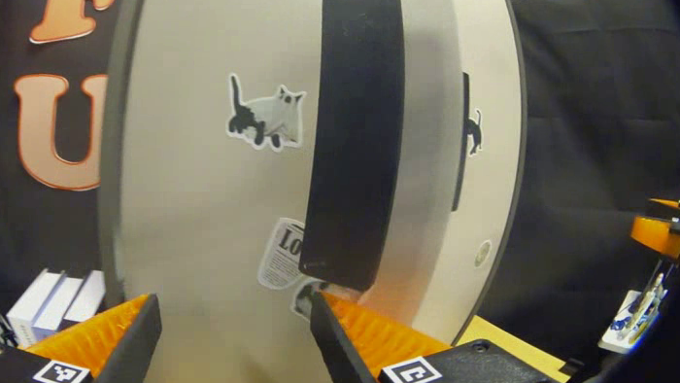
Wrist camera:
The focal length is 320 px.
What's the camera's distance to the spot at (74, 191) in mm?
521 millimetres
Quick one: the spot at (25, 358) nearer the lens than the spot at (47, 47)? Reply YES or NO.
YES
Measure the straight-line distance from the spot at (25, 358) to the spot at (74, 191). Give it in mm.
702 millimetres
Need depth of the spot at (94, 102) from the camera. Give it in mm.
497 millimetres
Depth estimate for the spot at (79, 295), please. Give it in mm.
272 millimetres
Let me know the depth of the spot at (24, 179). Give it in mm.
445 millimetres
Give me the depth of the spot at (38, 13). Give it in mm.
358 millimetres
